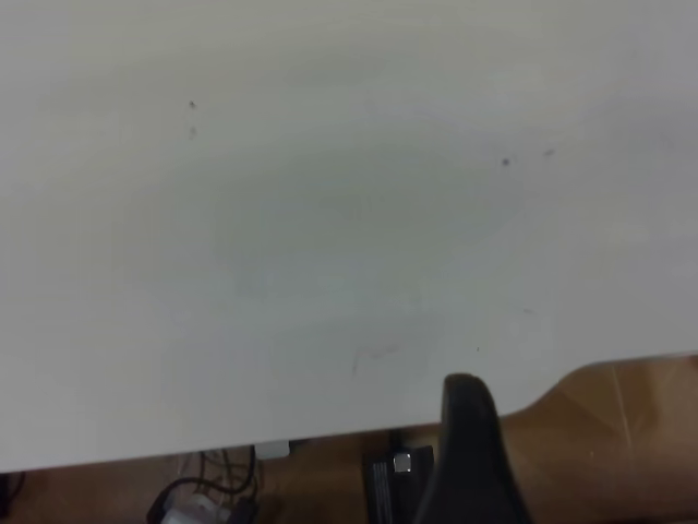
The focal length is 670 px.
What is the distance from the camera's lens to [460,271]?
0.42 metres

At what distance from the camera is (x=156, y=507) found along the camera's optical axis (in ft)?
3.50

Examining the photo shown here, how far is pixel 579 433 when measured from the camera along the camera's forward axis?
118.8cm

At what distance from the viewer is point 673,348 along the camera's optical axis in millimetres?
402

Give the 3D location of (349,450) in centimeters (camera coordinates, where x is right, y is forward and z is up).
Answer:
(-1.2, 120.4, -32.5)

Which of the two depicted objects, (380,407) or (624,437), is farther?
(624,437)

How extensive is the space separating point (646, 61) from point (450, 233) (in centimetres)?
17.5

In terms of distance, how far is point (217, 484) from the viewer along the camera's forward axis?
1190 mm

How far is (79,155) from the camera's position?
0.45 meters

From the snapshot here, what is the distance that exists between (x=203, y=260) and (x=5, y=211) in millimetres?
136

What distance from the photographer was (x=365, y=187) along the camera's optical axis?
434mm

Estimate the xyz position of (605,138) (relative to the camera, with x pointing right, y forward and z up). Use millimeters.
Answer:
(161, 434, 85)

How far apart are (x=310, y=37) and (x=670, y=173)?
253mm

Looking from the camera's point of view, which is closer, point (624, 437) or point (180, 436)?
point (180, 436)

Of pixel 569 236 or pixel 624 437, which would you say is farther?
pixel 624 437

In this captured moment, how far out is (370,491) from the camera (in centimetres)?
115.3

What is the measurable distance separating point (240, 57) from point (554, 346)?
11.11 inches

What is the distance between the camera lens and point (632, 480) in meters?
1.17

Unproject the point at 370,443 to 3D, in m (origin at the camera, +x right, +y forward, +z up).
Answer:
(0.025, 1.203, -0.313)

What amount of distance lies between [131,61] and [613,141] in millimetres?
327

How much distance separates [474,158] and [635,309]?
13.6 centimetres
